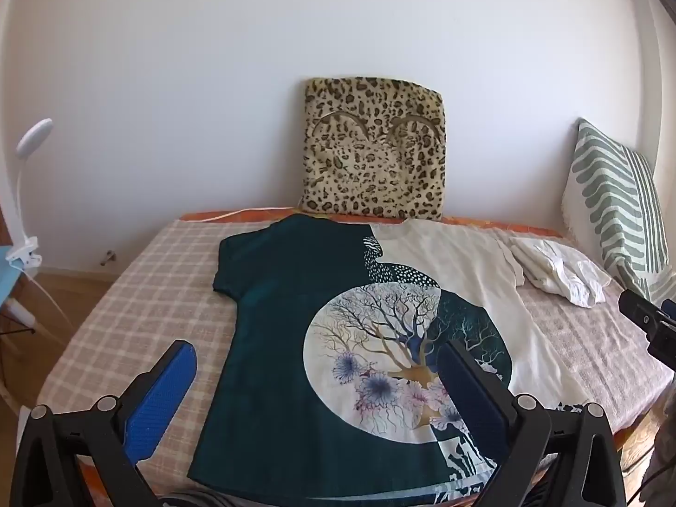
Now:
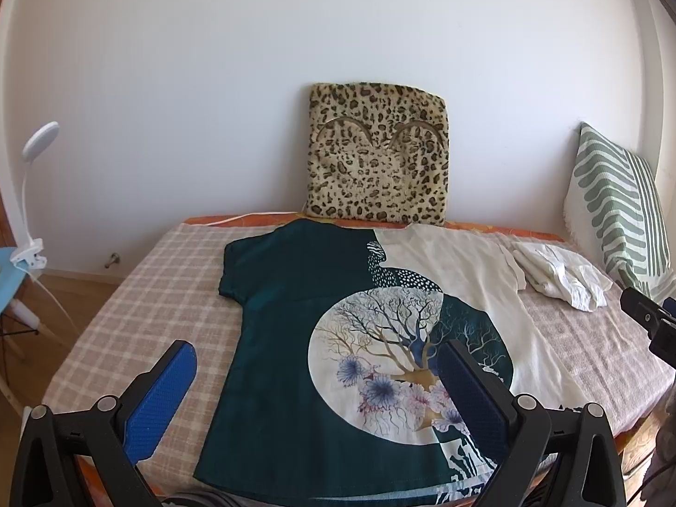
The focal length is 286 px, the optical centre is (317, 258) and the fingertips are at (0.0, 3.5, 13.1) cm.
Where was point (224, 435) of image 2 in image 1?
[218, 434]
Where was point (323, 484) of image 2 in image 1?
[320, 483]
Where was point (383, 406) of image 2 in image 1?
[380, 403]
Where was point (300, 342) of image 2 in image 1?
[295, 339]
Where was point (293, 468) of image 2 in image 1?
[288, 468]
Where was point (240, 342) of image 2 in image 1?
[235, 339]
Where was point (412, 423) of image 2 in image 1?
[409, 421]
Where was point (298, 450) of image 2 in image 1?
[294, 449]
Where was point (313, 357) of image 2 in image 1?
[308, 354]
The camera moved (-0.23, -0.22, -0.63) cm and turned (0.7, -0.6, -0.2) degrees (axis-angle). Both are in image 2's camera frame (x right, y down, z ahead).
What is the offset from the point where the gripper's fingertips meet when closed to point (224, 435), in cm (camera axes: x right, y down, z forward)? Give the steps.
In image 1: (218, 434)
Lens distortion: too large to triangulate
Depth ≈ 24.9 cm
Right of the camera ≈ -9.8 cm
Down from the camera ≈ 18.7 cm
Offset = (right, down, depth) - fingertips = (-9.8, 18.7, 24.9) - (0.0, 3.5, 13.1) = (-9.8, 15.2, 11.8) cm
Between the fingers? no
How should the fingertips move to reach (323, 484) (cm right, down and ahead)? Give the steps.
In image 1: (320, 483)
Lens distortion: too large to triangulate
Depth ≈ 20.7 cm
Right of the camera ≈ 0.6 cm
Down from the camera ≈ 21.3 cm
Offset = (right, down, depth) - fingertips = (0.6, 21.3, 20.7) - (0.0, 3.5, 13.1) = (0.6, 17.8, 7.6) cm
Between the fingers? no
